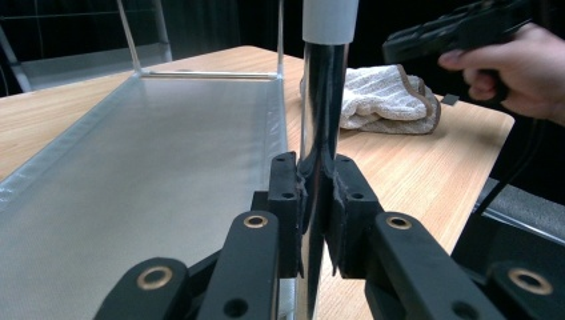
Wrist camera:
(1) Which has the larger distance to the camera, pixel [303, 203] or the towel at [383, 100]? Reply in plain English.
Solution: The towel at [383, 100] is farther.
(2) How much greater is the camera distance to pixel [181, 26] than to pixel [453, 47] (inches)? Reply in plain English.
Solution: 68.1 inches.
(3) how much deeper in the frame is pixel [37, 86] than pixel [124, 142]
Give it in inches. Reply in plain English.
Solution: It's 43.0 inches deeper.
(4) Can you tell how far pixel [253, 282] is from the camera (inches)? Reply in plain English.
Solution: Its depth is about 2.1 inches.
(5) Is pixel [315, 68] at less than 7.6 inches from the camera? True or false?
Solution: True
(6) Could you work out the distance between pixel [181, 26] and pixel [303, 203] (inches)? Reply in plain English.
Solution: About 90.3 inches, straight-line.
